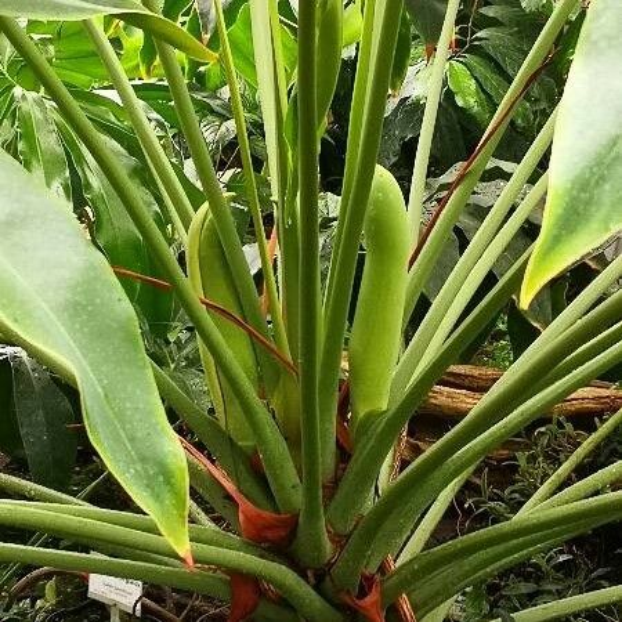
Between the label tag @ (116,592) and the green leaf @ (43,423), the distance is 0.31 m.
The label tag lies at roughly 2.33 m from the camera.
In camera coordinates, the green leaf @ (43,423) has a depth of 2.41 m.
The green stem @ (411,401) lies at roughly 1.80 m from the camera.
